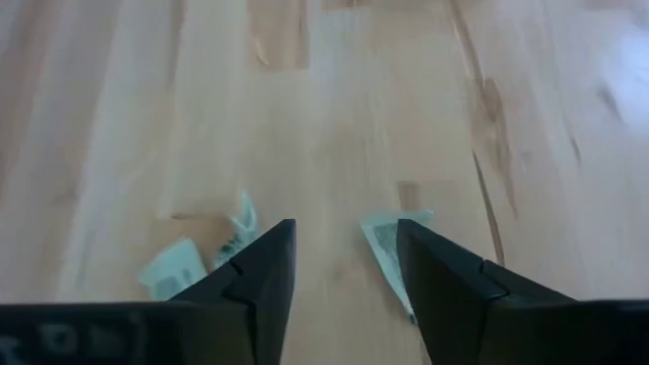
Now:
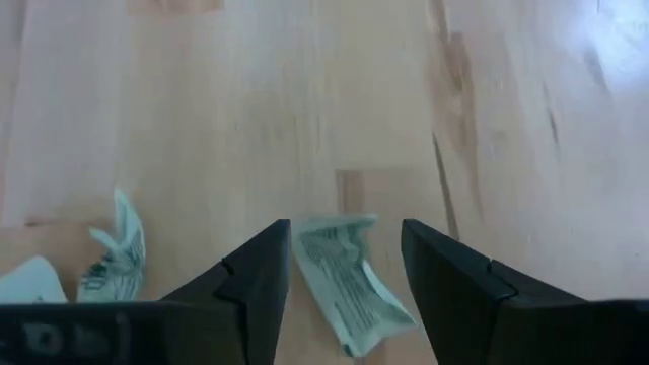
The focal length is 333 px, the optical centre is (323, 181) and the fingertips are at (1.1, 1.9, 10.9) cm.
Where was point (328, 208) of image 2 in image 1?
[392, 208]
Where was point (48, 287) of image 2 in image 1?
[192, 262]
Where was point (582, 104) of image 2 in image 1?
[599, 131]
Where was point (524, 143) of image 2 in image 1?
[550, 161]
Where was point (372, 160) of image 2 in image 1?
[426, 173]
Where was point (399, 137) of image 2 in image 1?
[446, 157]
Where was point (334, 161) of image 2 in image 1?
[395, 175]
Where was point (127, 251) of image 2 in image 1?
[251, 234]
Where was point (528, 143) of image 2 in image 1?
[554, 161]
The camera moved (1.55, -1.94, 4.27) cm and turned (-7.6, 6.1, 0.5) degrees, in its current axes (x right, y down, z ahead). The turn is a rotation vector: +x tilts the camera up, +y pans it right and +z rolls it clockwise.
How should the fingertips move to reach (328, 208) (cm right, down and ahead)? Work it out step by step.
In image 1: (392, 208)
Lens distortion: small
With the camera's turn undone = (392, 208) rotated by (7.6, -6.1, -0.5) degrees = (356, 163)
Shift in y = 163 − 208 = -45 px
Pixels from centre = 163 − 181 = -18 px
Depth = (focal length × move down − pixels from centre × move ahead) / shift = (333 × (-1.94) − (-18) × 4.27) / (-45) = (-646.02 − (-76.86)) / (-45) = -569.16 / (-45) = 12.6 cm
Right of the camera = (x − centre x) × depth / focal length = (328 − 323) × 12.6 / 333 = 0.2 cm
Down from the camera = (y − centre y) × depth / focal length = (208 − 181) × 12.6 / 333 = 1.0 cm
Offset = (right, down, depth) − fingertips = (0.2, 1.0, 12.6) − (1.1, 1.9, 10.9) = (-0.9, -0.9, 1.7) cm
Is that point where the fingertips would close? no
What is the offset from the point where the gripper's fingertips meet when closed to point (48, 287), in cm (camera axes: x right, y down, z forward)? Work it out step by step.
In image 1: (192, 262)
Lens distortion: small
With the camera's turn undone = (192, 262) rotated by (7.6, -6.1, -0.5) degrees = (153, 220)
Shift in x = 153 − 48 = 105 px
Pixels from centre = 153 − 323 = -170 px
Depth = (focal length × move right − pixels from centre × move ahead) / shift = (333 × 1.55 − (-170) × 4.27) / 105 = (516.15 − (-725.9)) / 105 = 1242.05 / 105 = 11.8 cm
Right of the camera ≈ -9.9 cm
Down from the camera ≈ 3.8 cm
Offset = (right, down, depth) − fingertips = (-9.9, 3.8, 11.8) − (1.1, 1.9, 10.9) = (-11.0, 1.9, 0.9) cm
Is that point where the fingertips would close? no
